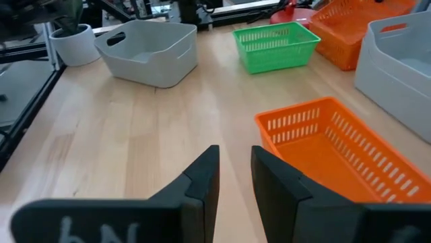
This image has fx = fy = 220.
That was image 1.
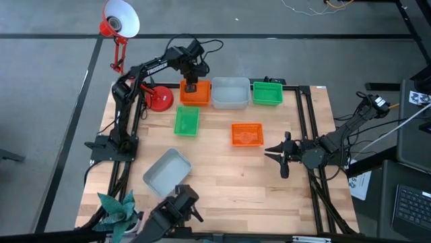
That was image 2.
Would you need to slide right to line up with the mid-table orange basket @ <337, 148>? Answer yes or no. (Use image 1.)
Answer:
Yes
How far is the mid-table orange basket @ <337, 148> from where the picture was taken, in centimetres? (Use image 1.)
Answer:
28.5cm
